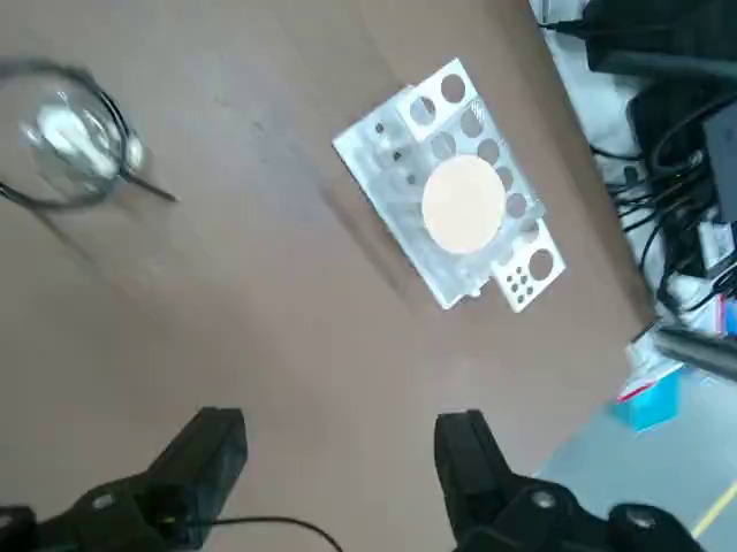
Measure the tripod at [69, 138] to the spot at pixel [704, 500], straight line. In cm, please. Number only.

277.9

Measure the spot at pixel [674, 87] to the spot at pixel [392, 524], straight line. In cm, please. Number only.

61.3

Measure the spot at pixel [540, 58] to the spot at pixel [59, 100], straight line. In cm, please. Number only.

47.0

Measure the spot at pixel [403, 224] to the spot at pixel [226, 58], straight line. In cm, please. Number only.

22.3

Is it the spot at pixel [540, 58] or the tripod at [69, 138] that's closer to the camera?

tripod at [69, 138]

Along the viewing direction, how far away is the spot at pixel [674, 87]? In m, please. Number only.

0.512

